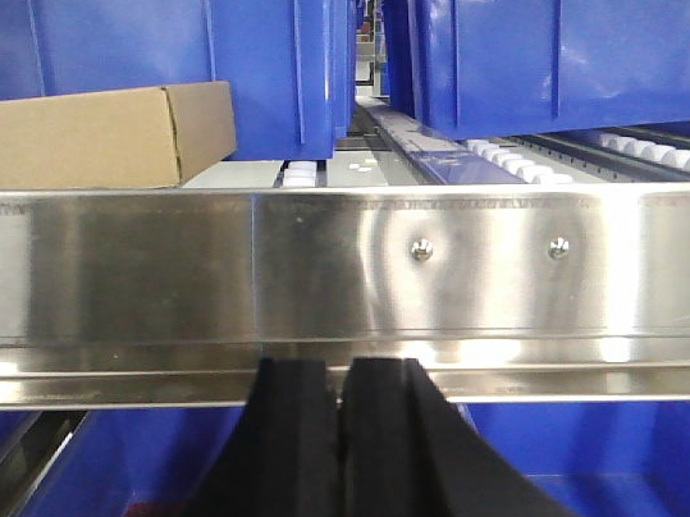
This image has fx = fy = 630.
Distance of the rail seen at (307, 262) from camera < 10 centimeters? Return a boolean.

false

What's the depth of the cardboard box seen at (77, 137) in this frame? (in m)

roughly 0.304 meters

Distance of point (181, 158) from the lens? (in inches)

roughly 12.7 inches

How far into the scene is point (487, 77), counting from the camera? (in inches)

roughly 24.8 inches

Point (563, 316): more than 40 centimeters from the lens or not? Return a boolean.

false

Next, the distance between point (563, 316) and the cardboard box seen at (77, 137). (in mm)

roughly 238 millimeters

